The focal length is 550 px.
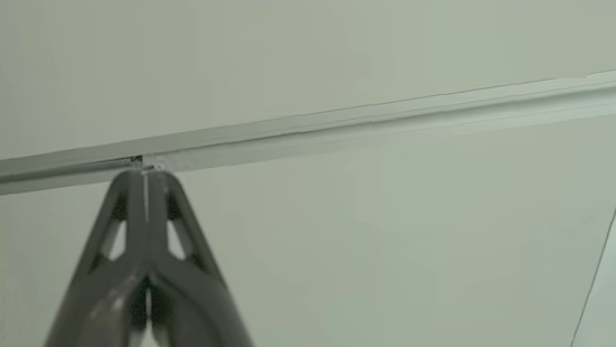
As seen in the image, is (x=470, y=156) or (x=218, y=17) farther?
(x=470, y=156)

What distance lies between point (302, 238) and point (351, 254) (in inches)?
3.46

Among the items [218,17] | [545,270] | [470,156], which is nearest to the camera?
[218,17]

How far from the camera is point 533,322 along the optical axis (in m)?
1.122

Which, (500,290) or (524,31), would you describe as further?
(500,290)

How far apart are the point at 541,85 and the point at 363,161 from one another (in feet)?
0.797

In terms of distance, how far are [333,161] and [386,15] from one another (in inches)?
8.98

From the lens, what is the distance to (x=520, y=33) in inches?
29.98

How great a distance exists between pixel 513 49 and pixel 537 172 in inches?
8.86

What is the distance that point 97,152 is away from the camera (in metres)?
0.723

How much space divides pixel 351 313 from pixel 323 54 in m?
0.494

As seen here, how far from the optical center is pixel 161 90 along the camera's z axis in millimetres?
693

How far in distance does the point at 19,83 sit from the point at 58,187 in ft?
0.572

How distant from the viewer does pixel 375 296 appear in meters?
1.007

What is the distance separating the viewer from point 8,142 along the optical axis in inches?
26.84

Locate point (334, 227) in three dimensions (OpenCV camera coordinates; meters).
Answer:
(0.036, 0.082, 0.906)

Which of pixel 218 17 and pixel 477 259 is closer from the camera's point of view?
pixel 218 17

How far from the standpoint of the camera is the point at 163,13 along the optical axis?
24.94 inches

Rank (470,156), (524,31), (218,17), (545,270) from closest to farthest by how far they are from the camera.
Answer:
1. (218,17)
2. (524,31)
3. (470,156)
4. (545,270)

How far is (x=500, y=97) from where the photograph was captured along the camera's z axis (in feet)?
2.617

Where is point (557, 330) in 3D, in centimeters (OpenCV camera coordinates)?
(42.3, 27.1, 114.7)

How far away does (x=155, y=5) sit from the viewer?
62.4cm

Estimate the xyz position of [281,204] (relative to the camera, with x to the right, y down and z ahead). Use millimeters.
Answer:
(-42, 46, 859)
